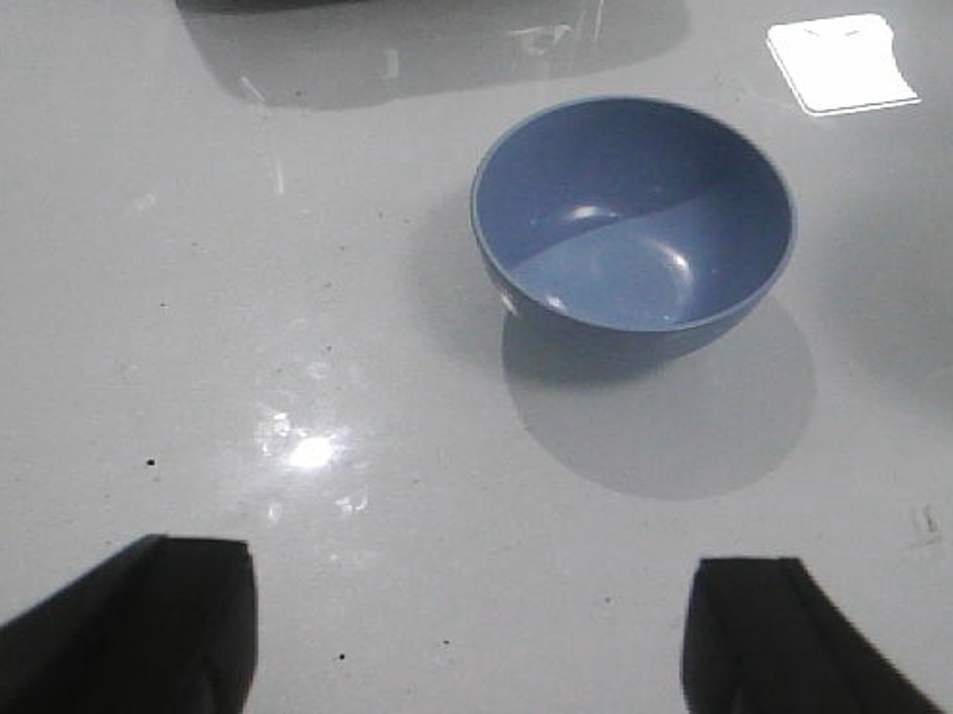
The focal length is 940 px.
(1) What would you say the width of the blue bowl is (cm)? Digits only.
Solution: 13
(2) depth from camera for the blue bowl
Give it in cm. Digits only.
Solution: 45
